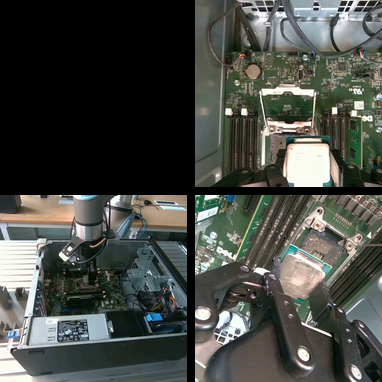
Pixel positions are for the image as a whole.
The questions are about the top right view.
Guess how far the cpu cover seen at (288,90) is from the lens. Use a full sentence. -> The distance between the lens and the cpu cover seen at (288,90) is 20.8 centimeters.
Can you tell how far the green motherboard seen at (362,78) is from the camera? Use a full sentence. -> The camera is separated from the green motherboard seen at (362,78) by 20.5 centimeters.
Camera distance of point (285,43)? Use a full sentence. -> In this image, the depth of point (285,43) is roughly 23.4 centimeters.
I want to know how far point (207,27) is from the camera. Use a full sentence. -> From the lens, point (207,27) is about 18.4 centimeters away.
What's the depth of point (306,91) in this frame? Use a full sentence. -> Seen from the camera, point (306,91) lies at a depth of 20.0 centimeters.
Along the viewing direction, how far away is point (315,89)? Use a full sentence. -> The z-distance from the camera to point (315,89) is 21.1 centimeters.
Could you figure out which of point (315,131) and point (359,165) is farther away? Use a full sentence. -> From the camera's viewpoint, the farther of point (315,131) and point (359,165) is point (315,131).
